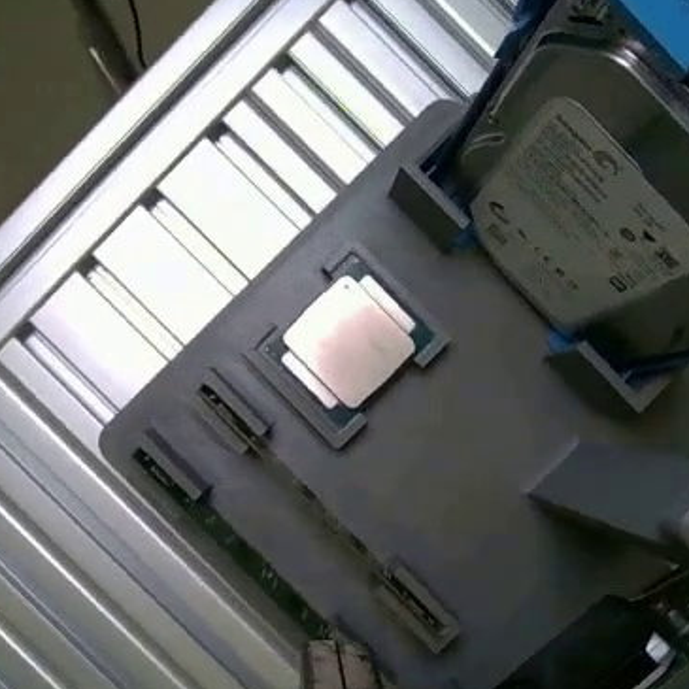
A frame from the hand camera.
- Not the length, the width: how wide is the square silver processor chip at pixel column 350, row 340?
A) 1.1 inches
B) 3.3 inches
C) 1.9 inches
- C) 1.9 inches
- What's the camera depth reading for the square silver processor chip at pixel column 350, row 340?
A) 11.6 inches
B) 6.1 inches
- A) 11.6 inches
